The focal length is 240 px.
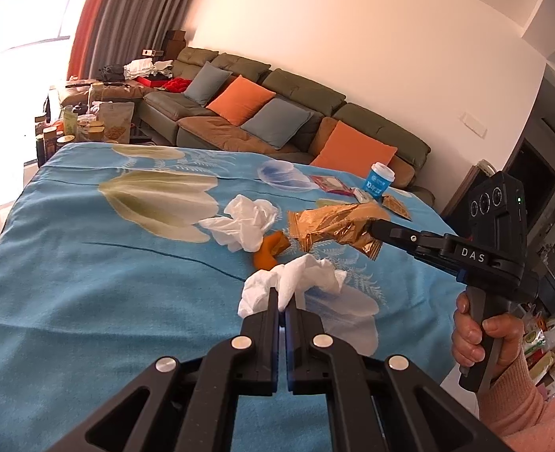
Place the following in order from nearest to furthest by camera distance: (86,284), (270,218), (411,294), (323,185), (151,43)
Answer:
(86,284) → (270,218) → (411,294) → (323,185) → (151,43)

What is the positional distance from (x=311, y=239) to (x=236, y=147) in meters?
1.219

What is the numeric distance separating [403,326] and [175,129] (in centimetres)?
175.4

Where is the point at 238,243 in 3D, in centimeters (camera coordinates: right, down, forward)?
(-3.9, 1.8, 23.8)

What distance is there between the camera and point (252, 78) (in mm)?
1788

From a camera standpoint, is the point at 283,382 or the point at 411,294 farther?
the point at 411,294

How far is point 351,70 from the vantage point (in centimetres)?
152.7

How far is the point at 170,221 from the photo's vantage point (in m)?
0.241

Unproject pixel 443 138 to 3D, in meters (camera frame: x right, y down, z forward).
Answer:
(1.193, -0.637, 1.365)

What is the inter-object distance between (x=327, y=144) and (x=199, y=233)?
4.495 feet

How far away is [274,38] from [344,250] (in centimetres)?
231.4

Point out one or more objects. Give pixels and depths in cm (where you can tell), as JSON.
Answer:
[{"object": "green sofa", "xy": [304, 91], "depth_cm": 162.4}, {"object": "blue flowered cloth", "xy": [79, 293], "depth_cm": 12.8}, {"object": "crumpled white tissue", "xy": [297, 285]}, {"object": "orange peel", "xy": [271, 251], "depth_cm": 24.6}]

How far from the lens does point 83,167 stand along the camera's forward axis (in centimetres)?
22.8

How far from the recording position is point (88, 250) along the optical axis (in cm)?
15.8

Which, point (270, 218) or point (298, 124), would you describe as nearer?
point (270, 218)

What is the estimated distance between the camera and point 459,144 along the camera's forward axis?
4.309 ft

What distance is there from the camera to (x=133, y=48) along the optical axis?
216.3 centimetres

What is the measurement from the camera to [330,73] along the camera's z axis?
1.621 metres
